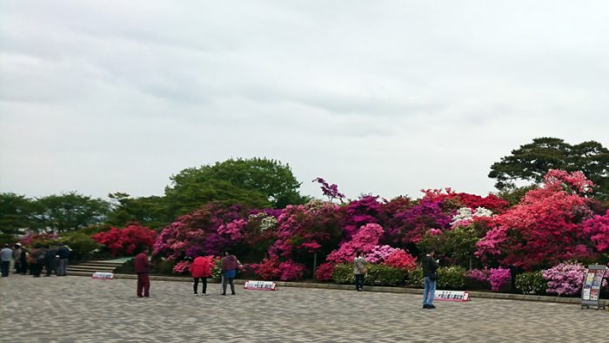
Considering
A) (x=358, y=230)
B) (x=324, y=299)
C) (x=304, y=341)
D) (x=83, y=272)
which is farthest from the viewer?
(x=83, y=272)

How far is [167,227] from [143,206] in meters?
19.3

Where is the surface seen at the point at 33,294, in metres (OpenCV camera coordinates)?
(-9.29, 4.22, 24.00)

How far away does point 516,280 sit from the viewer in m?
24.3

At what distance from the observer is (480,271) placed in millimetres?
25969

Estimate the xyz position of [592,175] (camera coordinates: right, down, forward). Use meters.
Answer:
(25.53, 0.35, 61.94)

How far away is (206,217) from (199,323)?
22.6 metres

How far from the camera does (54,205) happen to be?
2702 inches

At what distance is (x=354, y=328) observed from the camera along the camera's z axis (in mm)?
14727

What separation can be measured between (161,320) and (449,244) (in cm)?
1512

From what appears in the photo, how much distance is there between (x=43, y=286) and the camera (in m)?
28.4

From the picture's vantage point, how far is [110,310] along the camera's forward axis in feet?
60.6

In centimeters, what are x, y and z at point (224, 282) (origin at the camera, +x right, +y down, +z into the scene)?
(-280, 386, 2434)

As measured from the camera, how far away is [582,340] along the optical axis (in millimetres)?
12945

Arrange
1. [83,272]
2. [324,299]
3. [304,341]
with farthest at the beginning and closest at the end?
[83,272]
[324,299]
[304,341]

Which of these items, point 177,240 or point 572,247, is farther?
point 177,240

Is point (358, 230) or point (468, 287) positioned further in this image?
point (358, 230)

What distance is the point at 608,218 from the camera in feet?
77.1

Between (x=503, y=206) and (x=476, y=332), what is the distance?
20.4 metres

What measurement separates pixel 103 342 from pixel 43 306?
8.29m

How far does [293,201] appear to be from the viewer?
74.6 m

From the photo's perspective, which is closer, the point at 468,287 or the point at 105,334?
the point at 105,334

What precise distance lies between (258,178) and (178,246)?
36.9 m
